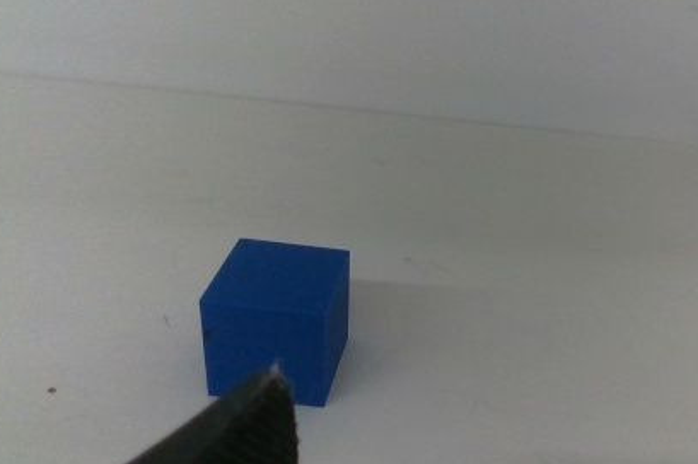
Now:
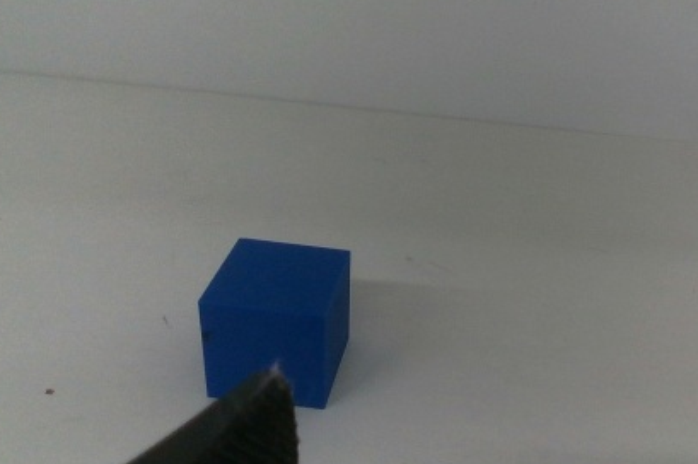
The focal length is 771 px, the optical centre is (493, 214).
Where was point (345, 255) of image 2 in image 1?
[345, 255]
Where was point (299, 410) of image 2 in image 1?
[299, 409]
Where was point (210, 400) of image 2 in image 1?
[211, 398]
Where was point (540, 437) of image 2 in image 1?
[538, 436]
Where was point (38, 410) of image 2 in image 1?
[40, 408]
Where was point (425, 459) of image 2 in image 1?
[425, 458]
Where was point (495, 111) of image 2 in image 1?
[494, 113]
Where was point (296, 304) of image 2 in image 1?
[296, 303]
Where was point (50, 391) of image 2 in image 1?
[52, 390]
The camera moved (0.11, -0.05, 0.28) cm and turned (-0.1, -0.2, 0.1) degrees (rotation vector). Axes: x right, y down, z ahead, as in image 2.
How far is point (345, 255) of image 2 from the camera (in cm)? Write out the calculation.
Same point in image 1: (345, 255)
Lens distortion: small
Without the rotation = (345, 255) rotated by (0.1, 0.2, -0.1) degrees = (348, 254)
Disparity in x = 348 - 345 = 3 px, too small to triangulate
Depth ≈ 35.6 cm
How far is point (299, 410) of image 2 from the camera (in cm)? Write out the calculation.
Same point in image 1: (299, 409)
Lens distortion: small
Without the rotation = (299, 409) rotated by (0.1, 0.2, -0.1) degrees = (302, 408)
Disparity in x = 302 - 299 = 3 px, too small to triangulate
Depth ≈ 33.7 cm
